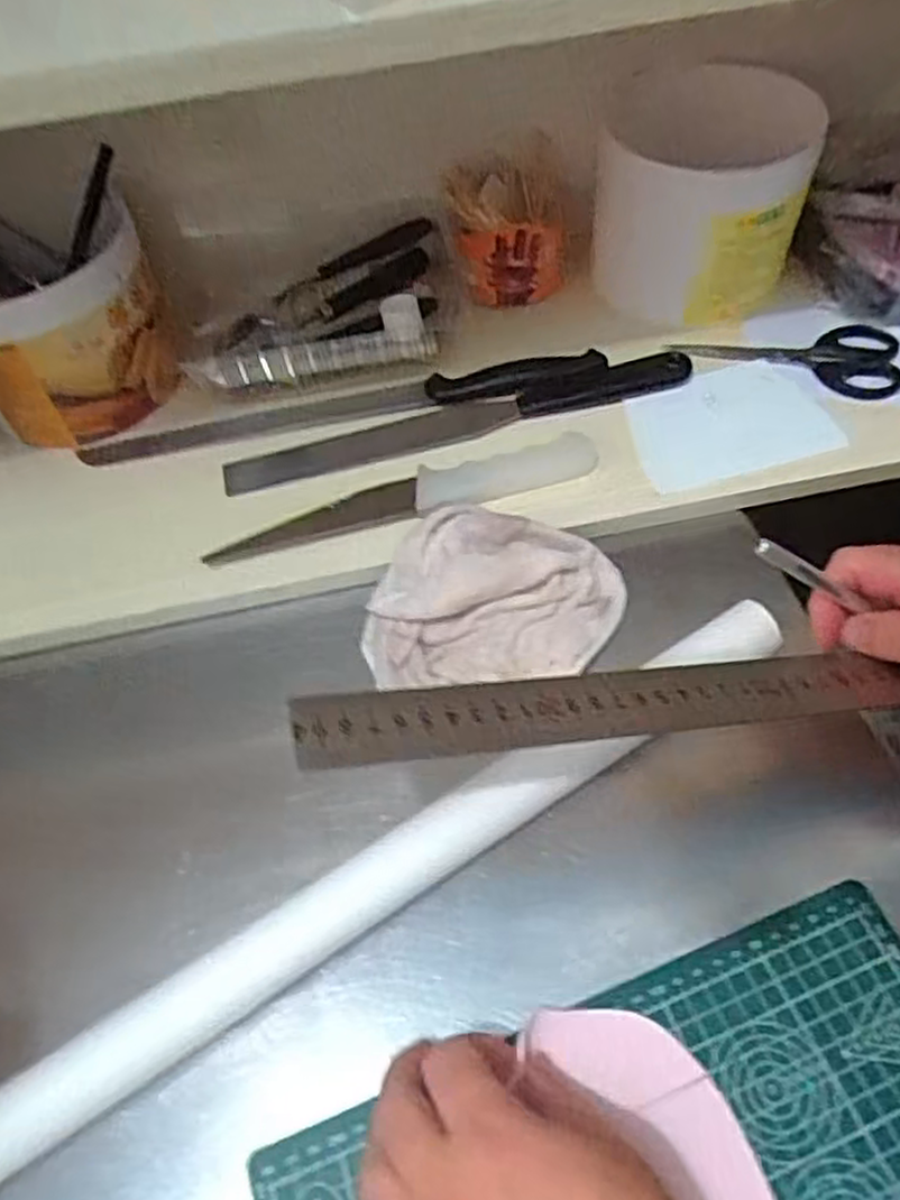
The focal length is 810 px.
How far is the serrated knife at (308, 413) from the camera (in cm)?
56.0
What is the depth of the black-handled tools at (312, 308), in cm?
59.3
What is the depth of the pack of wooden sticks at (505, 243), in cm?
59.4
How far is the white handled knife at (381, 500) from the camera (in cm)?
51.2
